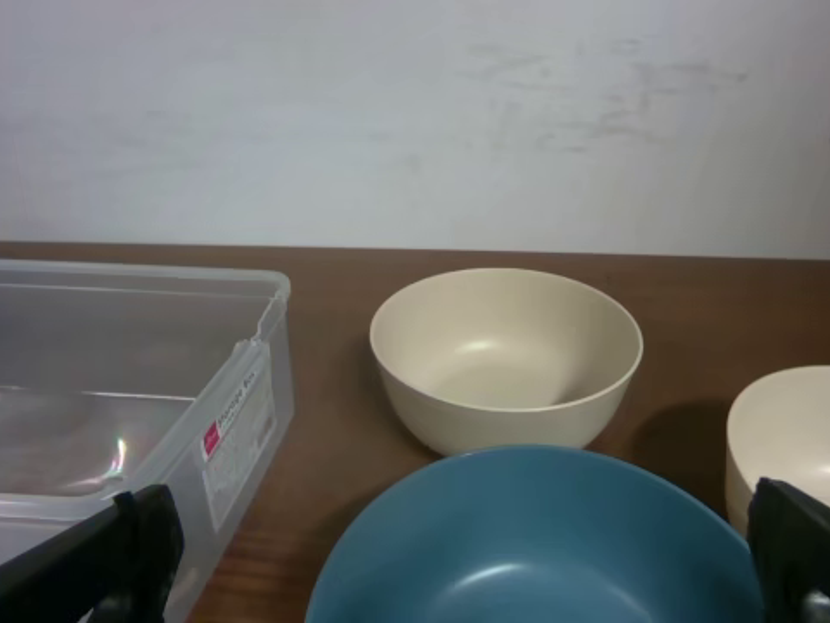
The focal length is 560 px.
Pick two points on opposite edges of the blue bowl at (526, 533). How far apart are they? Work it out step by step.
Physical span ≈ 15.2 cm
Edge pixels: (344, 534), (735, 534)
Span in pixels = 735 − 344 = 391 px
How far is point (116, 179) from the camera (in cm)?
62.2
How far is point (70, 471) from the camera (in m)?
0.335
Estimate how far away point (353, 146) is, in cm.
58.9
